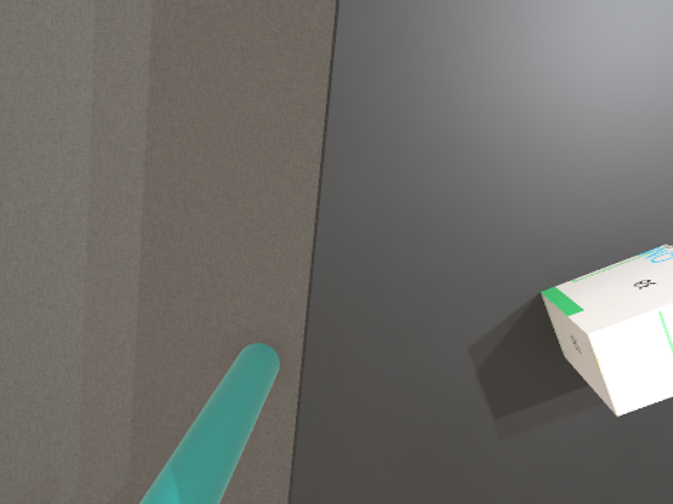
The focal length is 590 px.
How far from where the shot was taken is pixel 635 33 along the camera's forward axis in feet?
0.98

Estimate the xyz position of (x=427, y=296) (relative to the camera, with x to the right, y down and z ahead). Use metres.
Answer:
(0.052, 0.025, 0.331)

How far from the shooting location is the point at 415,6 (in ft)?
0.99

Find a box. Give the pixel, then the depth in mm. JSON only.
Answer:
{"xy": [659, 326], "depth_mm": 247}

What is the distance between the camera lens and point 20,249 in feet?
4.14

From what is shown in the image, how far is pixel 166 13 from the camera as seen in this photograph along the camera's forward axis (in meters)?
1.15

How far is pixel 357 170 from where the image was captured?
1.053 ft

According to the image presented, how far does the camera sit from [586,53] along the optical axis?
0.988ft

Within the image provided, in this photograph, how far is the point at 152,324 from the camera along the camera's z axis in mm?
1270

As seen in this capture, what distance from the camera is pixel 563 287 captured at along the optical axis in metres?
0.32

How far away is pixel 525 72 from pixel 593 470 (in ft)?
0.76

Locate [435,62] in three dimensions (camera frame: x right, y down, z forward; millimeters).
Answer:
(53, -101, 308)
